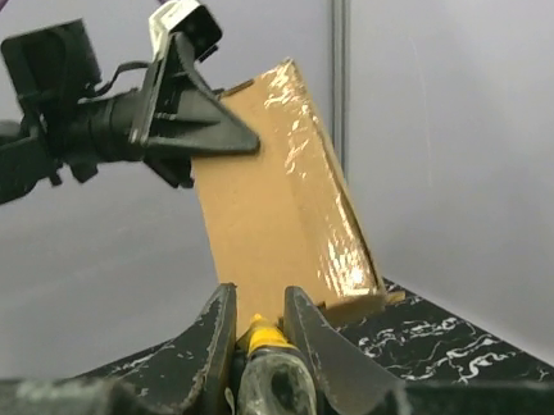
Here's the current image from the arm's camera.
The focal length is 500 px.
**How far from the camera would you say the surface at x=54, y=128 is (cm)?**
42.3

**The surface at x=517, y=355 — depth (cm)?**
82.7

**does the surface at x=328, y=342 sit further than 4cm away from the lens
Yes or no?**
yes

**What's the camera depth reading for the surface at x=422, y=113 (cm)?**
90.7

**Is the surface at x=531, y=194 further away from the camera than the surface at x=387, y=208? Yes or no?**
no

**Work out how far the surface at x=517, y=355 is from the surface at x=422, y=113. In cm, please.**
44.4

**How far is the surface at x=531, y=194 located from the surface at x=328, y=342 (cm)?**
78.0

